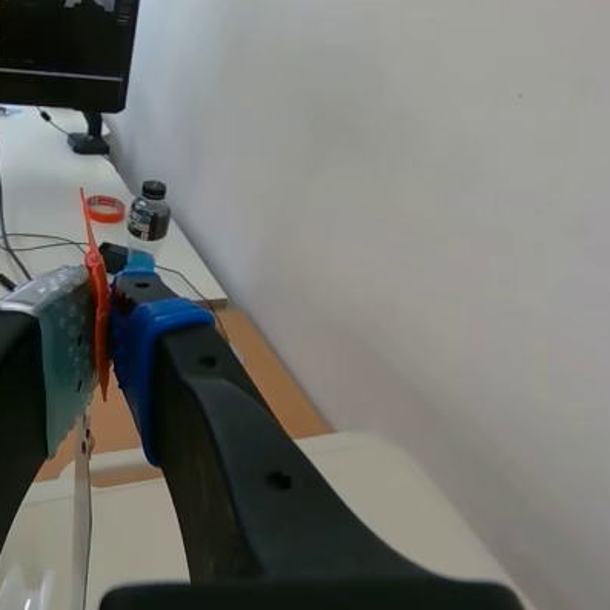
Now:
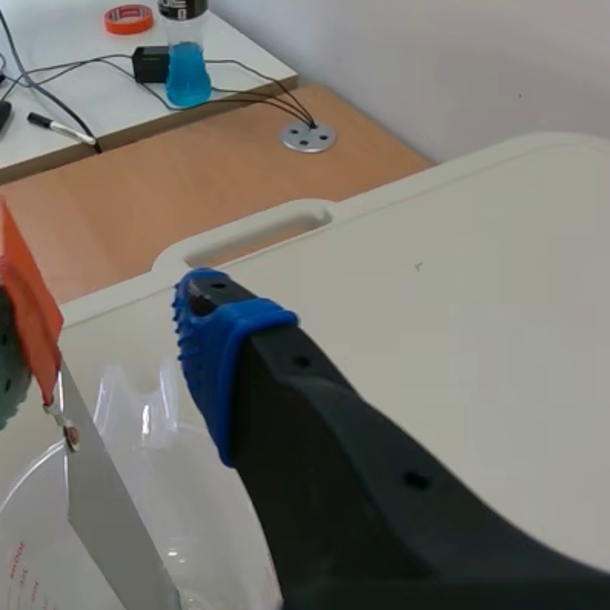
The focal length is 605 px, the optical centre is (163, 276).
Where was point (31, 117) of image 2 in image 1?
[0, 278]
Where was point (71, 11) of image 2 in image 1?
[58, 186]
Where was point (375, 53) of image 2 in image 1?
[286, 304]
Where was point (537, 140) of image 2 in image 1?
[356, 437]
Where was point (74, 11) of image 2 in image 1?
[61, 187]
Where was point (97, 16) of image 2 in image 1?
[79, 196]
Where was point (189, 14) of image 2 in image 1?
[150, 237]
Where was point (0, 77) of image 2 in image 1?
out of view
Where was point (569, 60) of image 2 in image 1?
[409, 366]
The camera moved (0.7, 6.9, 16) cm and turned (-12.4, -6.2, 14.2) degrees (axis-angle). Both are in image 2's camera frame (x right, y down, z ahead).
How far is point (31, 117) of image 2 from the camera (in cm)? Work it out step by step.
Same point in image 1: (0, 278)
Lens distortion: small
With the camera's turn undone = (0, 278) rotated by (12.4, 6.2, -14.2) degrees = (55, 180)
Disparity in y = 180 - 117 = 63 px
Pixels from centre = 180 - 276 = -96 px
Depth = (focal length * move down - pixels from centre * move ahead) / disparity = (605 * 6.9 - (-96) * 16) / 63 = (4174.5 - (-1536)) / 63 = 5710.5 / 63 = 90.6 cm
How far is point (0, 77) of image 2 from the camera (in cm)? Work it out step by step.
Same point in image 1: out of view, so can't triangulate
Estimated depth: about 99.3 cm
